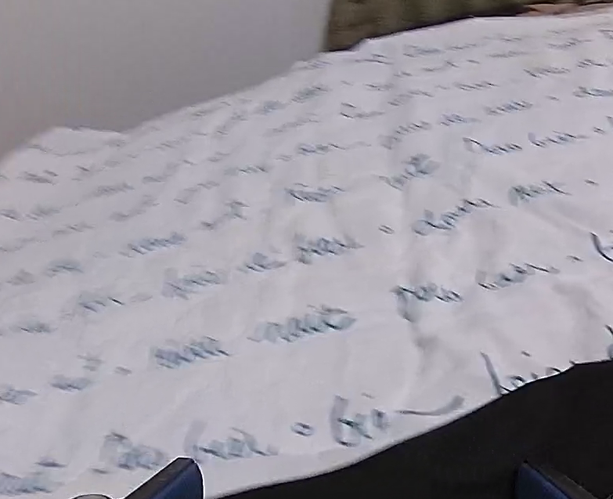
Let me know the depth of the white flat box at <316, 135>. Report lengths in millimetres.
I can't find the white flat box in this picture.
Tell me which of the point at <596, 193> and the white sheet at <288, 213> sits nearer to the lens.
The point at <596, 193> is nearer the lens.
